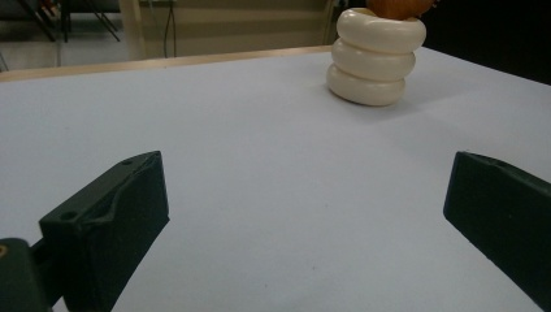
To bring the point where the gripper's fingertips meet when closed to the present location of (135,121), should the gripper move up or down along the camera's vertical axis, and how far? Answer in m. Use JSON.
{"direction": "up", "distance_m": 0.036}

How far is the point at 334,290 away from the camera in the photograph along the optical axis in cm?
15.7

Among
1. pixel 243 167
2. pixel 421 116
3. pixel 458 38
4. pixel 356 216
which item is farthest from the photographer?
pixel 458 38

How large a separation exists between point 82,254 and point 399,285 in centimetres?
16.3

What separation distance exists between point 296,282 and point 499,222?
4.24 inches

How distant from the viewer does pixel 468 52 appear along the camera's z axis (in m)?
0.783

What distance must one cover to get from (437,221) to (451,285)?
0.052 metres

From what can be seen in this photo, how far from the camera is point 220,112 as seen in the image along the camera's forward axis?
0.309 meters

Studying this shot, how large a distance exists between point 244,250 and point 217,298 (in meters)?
0.033

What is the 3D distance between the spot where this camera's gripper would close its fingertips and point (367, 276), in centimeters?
9.8

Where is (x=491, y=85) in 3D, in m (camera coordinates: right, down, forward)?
(0.370, -0.122, 0.478)

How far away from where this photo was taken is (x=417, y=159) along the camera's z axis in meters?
0.273

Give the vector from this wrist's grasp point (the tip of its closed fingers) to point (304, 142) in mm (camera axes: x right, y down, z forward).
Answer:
(19, -16, 166)

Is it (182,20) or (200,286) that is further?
(182,20)

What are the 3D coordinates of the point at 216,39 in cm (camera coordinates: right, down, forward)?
(-33.3, -65.5, 158.0)

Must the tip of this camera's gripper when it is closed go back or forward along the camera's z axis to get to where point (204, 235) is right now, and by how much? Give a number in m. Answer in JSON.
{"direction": "forward", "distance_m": 0.066}

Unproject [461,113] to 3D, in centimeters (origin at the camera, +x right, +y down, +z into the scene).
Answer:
(24.8, -5.7, 37.3)

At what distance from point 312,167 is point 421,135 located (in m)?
0.148

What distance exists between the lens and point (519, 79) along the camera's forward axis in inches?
20.15

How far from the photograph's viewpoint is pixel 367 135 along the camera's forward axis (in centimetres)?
29.9

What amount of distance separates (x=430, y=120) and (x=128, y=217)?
36.4cm

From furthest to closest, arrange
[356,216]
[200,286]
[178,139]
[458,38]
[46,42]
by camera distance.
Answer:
[46,42]
[458,38]
[178,139]
[356,216]
[200,286]

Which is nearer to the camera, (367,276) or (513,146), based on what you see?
(367,276)

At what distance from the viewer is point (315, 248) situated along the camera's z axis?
178mm

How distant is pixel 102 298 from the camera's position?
0.199 feet

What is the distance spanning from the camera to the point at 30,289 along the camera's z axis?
0.146 ft

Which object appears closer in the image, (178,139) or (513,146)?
(178,139)
